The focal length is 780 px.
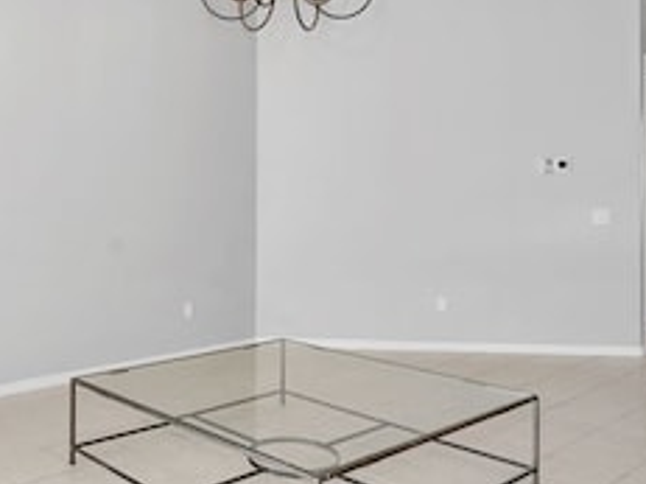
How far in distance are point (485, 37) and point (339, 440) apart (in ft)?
13.1

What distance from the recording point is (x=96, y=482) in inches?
126

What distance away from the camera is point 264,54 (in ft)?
20.4

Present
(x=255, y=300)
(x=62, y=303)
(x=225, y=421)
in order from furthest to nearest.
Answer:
1. (x=255, y=300)
2. (x=62, y=303)
3. (x=225, y=421)

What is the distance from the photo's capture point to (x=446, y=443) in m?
4.02

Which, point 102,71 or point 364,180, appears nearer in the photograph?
point 102,71

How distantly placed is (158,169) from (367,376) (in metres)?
1.99

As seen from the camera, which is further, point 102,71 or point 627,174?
point 627,174

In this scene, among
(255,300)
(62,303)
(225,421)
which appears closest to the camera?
(225,421)

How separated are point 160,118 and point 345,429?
270cm

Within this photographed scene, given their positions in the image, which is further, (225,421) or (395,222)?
(395,222)

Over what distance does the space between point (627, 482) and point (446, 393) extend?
0.79m

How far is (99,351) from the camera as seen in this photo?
4.97 metres

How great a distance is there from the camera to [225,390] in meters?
3.76

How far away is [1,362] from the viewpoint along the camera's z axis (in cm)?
436

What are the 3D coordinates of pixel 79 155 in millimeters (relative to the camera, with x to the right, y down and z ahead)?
(-1572, -556, 4785)

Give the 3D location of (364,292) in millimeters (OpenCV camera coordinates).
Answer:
(265, 398, 6405)

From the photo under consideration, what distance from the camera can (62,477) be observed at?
3224 mm

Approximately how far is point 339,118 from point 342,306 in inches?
58.3

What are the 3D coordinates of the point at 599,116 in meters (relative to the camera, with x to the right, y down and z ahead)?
(1.97, -0.94, 6.44)

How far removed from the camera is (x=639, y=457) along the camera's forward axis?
4063 millimetres

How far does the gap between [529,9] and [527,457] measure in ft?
12.5

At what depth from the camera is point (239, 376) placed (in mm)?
3996
